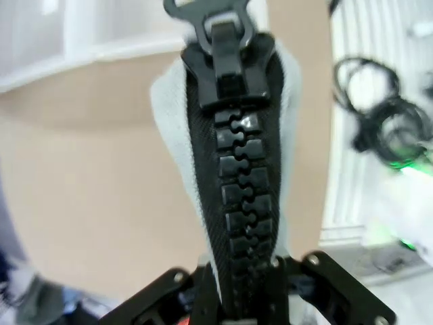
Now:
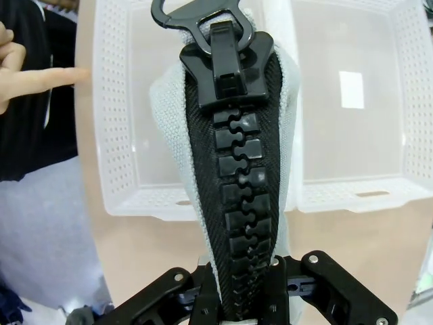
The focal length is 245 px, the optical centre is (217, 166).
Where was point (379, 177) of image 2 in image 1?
hidden
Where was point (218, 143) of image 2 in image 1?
moved
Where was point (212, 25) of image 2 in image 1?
moved
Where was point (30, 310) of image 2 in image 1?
[17, 269]
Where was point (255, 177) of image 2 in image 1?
moved
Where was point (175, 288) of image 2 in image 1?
on the gripper
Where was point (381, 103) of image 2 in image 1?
out of view
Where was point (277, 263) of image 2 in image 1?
on the gripper
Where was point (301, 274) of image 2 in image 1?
on the gripper
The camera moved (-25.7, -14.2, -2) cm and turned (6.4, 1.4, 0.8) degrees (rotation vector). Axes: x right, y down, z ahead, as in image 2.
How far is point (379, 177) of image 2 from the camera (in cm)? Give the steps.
In image 1: hidden, so can't triangulate
Depth ≈ 30.4 cm
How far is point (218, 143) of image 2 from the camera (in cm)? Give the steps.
In image 1: it moved, so can't triangulate
Depth ≈ 7.6 cm
